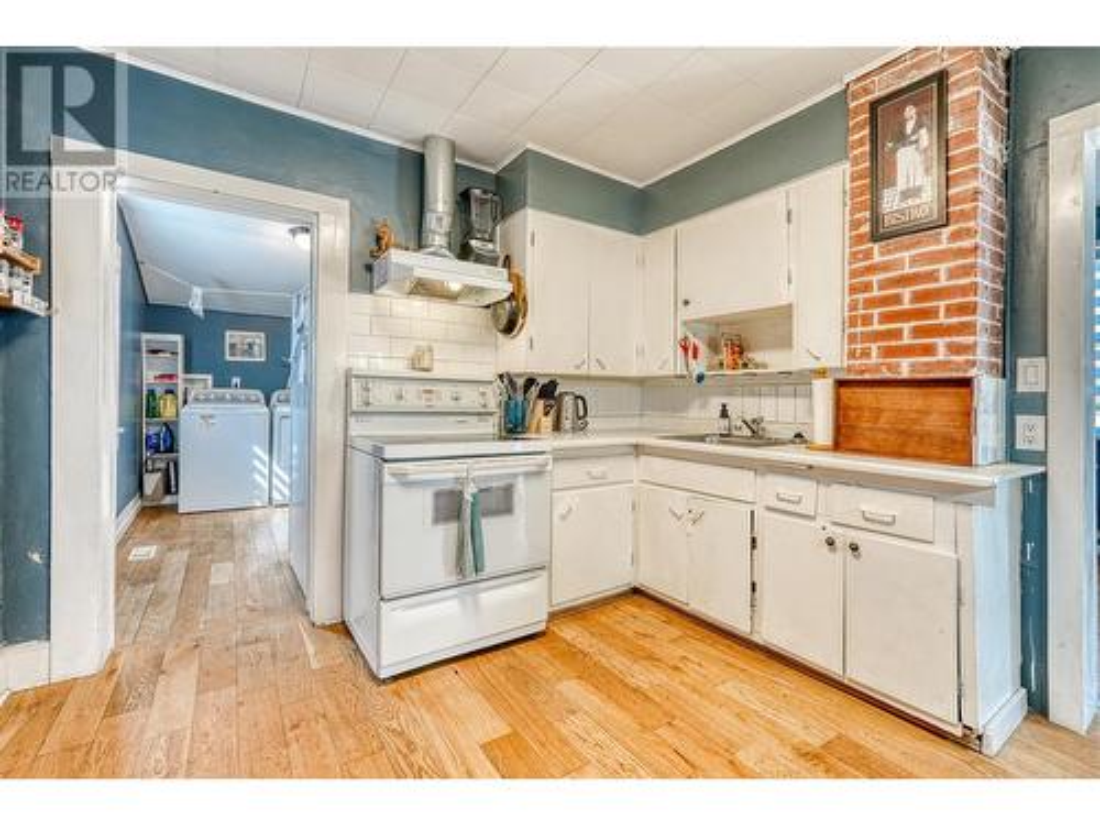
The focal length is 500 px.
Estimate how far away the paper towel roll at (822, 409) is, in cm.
210.5
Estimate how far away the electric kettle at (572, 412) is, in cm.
301.6
